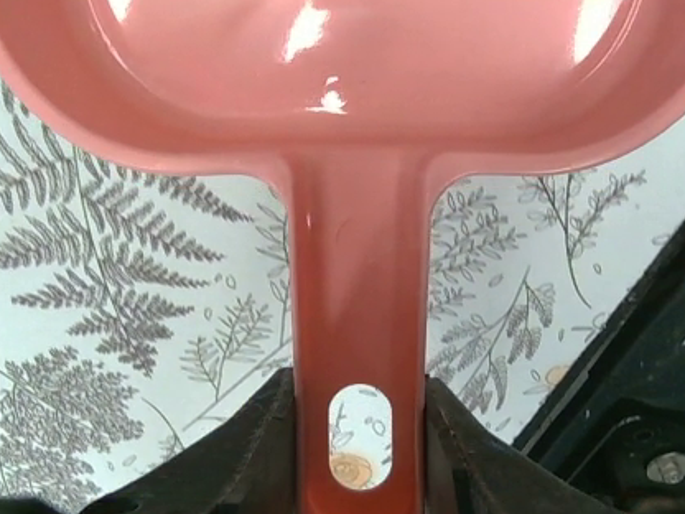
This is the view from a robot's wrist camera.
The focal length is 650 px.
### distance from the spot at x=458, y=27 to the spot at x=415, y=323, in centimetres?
approx. 7.2cm

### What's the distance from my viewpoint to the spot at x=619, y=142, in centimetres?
approx. 11.8cm

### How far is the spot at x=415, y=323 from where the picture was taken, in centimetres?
approx. 12.4cm

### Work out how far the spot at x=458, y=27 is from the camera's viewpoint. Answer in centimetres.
approx. 15.2cm

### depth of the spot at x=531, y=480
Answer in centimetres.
approx. 8.1cm

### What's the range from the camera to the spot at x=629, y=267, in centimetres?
approx. 21.0cm

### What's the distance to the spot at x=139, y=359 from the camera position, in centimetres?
approx. 24.0cm

